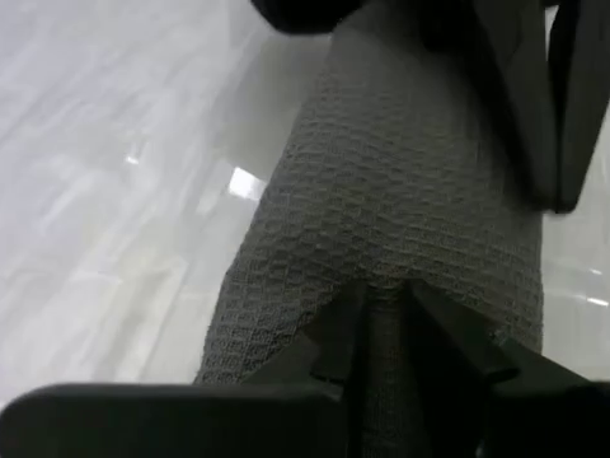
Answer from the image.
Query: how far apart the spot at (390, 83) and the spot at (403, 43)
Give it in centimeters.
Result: Somewhere around 1.8 cm.
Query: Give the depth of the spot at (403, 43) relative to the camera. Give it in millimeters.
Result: About 131 mm from the camera.
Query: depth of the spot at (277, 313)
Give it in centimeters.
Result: 9.9 cm or so.
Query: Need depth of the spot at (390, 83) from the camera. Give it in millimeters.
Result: The camera is 124 mm from the spot at (390, 83).
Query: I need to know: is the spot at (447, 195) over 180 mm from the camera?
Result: No.
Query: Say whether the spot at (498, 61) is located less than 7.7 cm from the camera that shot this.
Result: No.
